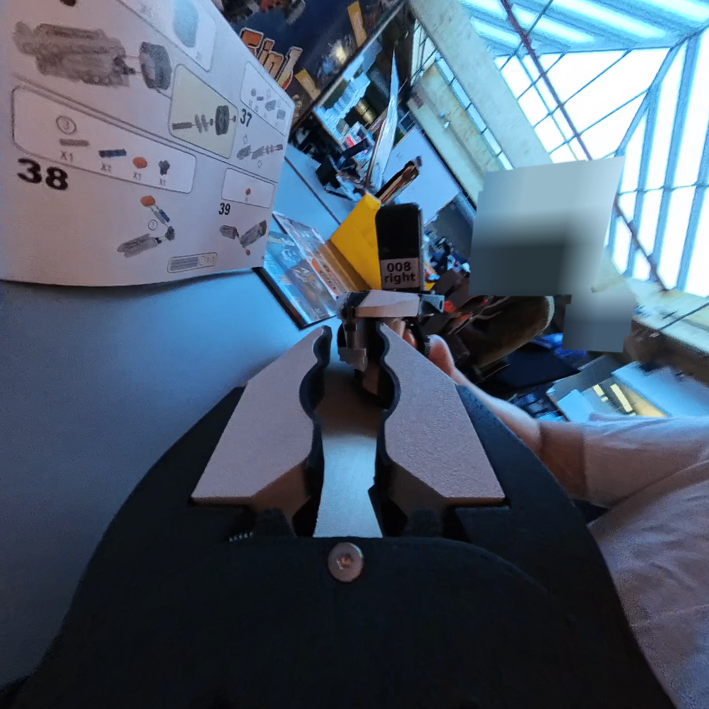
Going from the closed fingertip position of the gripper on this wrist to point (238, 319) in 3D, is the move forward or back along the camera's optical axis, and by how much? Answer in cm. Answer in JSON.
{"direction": "forward", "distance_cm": 5.9}

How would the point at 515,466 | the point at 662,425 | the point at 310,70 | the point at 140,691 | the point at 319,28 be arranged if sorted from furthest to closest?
the point at 662,425
the point at 310,70
the point at 319,28
the point at 515,466
the point at 140,691

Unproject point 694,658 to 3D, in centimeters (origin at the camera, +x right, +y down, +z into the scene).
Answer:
(26.2, 23.3, 22.9)

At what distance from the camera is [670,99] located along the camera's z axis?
439.5 cm

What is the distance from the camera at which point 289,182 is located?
0.57 metres

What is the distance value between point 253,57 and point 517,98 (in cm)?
661.4

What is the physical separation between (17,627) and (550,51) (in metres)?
7.76

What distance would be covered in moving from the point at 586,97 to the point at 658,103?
989 mm

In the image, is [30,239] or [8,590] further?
[30,239]

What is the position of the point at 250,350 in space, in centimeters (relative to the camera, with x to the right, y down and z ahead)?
(-7.0, -0.2, 20.2)

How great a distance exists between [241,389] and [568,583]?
0.09 m

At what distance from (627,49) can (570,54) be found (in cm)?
81.0

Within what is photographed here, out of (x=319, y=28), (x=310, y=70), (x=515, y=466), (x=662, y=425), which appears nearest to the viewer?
(x=515, y=466)

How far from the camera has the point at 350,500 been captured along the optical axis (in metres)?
0.19

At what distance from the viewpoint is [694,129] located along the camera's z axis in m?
4.30

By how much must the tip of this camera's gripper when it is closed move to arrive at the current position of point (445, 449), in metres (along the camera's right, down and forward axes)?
(0.023, 0.038, -0.079)

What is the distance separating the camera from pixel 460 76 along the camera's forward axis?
4.70m

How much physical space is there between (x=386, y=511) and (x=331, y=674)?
178 mm

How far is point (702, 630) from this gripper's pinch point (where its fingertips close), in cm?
36.7

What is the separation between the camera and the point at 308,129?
13.787 ft

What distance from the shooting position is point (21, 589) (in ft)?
0.26

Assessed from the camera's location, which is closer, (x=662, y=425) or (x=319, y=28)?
(x=319, y=28)

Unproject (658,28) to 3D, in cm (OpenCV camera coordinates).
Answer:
(402.4, -430.8, 393.7)

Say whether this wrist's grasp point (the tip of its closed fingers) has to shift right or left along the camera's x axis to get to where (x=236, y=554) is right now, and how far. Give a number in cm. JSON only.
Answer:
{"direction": "left", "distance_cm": 2.0}

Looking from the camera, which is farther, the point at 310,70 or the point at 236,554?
the point at 310,70

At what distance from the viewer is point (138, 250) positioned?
14.5 cm

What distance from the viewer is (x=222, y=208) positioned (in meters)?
0.19
